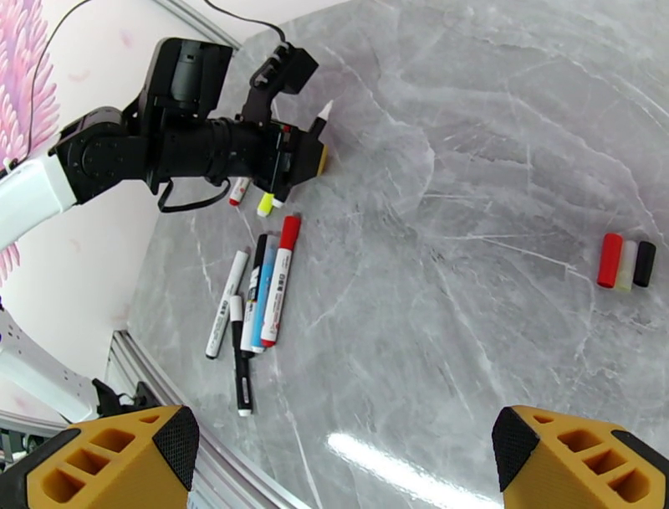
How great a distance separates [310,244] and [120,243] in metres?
0.513

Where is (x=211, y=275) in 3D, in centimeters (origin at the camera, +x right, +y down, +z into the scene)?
(-18.4, 2.7, 47.5)

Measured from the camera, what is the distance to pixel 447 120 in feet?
1.067

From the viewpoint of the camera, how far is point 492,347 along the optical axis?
247 mm

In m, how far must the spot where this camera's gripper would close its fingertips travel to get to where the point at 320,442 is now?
0.253

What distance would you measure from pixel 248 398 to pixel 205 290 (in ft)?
0.594

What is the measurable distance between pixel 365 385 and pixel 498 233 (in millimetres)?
174

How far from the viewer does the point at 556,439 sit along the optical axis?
6.4 cm

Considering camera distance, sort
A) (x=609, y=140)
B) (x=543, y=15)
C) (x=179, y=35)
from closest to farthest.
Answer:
(x=609, y=140) → (x=543, y=15) → (x=179, y=35)

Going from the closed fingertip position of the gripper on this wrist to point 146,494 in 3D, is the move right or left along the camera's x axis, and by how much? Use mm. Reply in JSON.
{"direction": "left", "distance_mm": 49}

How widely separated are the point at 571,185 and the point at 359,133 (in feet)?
0.788

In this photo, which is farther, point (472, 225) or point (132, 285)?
point (132, 285)

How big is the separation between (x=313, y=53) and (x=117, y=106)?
1.416 ft

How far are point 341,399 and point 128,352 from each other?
0.515 m

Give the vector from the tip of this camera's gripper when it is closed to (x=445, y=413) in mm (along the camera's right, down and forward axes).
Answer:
(79, 76, 162)

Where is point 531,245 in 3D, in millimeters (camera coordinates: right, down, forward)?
(149, -9, 250)

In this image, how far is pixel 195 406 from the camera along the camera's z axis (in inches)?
16.79

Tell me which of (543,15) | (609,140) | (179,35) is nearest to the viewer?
(609,140)

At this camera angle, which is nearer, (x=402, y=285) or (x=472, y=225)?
(x=472, y=225)

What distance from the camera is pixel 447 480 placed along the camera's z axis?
23.1cm

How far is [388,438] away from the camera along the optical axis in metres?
0.272

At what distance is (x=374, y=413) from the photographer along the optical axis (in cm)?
28.6

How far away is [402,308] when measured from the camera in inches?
11.84

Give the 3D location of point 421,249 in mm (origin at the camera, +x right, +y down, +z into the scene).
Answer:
(69, -7, 307)

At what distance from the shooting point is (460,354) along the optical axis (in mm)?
260

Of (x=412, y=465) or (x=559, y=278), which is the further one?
(x=412, y=465)

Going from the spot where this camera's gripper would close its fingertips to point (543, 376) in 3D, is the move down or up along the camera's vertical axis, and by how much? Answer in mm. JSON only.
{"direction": "down", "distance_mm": 39}
